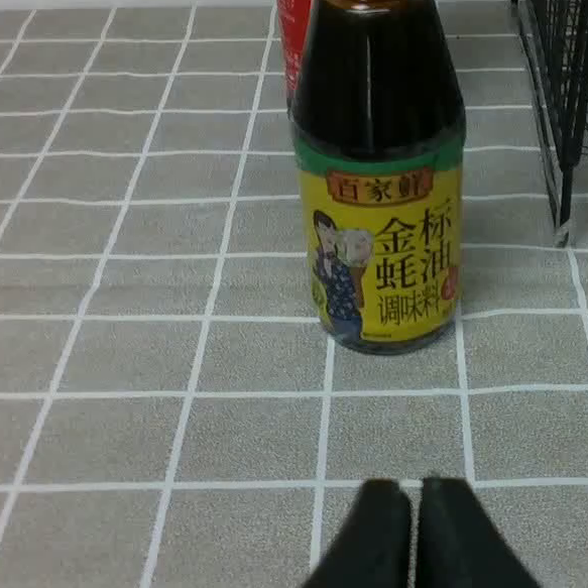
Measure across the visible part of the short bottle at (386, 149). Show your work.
Physical size: about 5.4 cm
Edges: (295, 149), (463, 149)
Size in pixels = 463 - 295 = 168 px
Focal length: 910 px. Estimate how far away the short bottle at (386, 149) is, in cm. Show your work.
Distance from the camera = focal length * physical size / size in pixels = 910 * 5.4 / 168 = 29.2 cm
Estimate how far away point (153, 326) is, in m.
0.347
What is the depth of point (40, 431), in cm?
30.9
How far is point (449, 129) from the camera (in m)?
0.287
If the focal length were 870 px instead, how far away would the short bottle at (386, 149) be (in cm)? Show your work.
Distance from the camera = focal length * physical size / size in pixels = 870 * 5.4 / 168 = 28.0 cm
